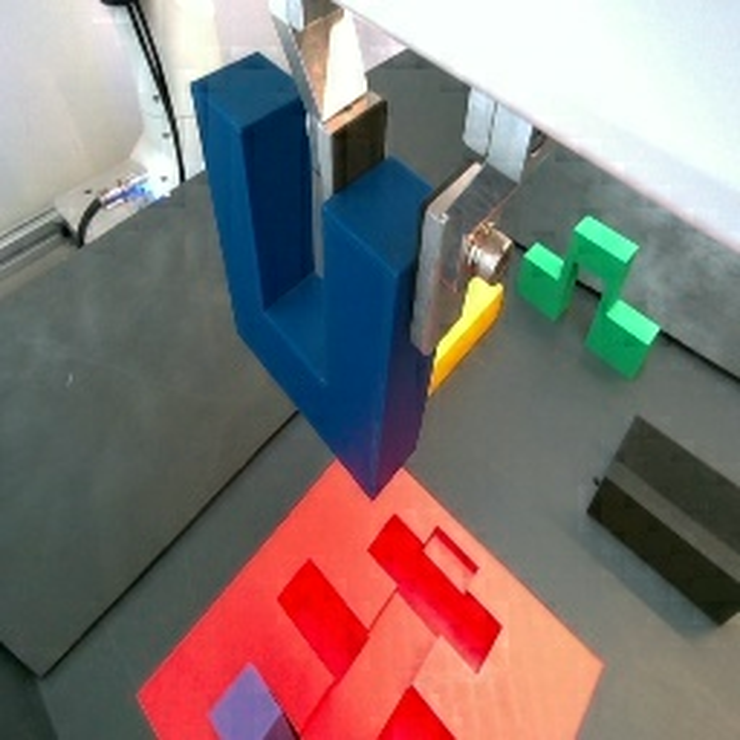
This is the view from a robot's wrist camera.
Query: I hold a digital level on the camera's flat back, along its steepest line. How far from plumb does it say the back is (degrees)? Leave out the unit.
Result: 48
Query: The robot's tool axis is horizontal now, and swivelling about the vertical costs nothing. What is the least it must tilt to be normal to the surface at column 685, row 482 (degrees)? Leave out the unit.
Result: 42
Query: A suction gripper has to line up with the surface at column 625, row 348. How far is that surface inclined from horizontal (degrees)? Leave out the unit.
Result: 90
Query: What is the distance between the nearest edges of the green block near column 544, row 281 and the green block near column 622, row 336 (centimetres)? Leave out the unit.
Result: 3.5
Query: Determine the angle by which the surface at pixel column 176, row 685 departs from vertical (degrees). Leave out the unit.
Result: 86
